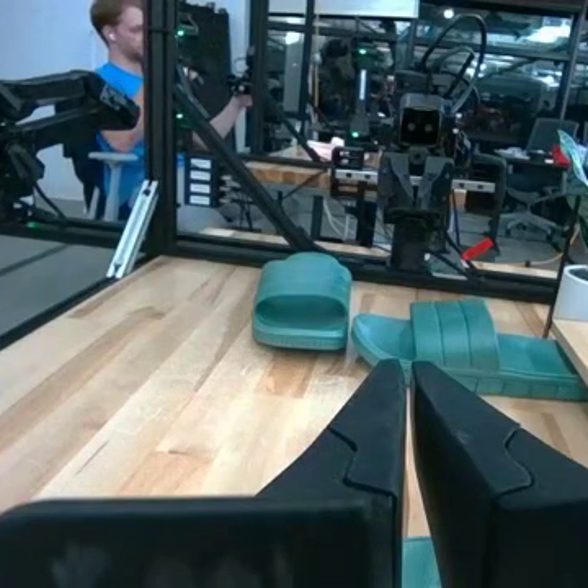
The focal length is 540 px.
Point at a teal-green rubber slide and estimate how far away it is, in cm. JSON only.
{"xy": [307, 283], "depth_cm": 56.2}
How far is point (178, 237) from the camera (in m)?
0.796
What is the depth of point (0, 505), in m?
0.303
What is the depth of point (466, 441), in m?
0.074
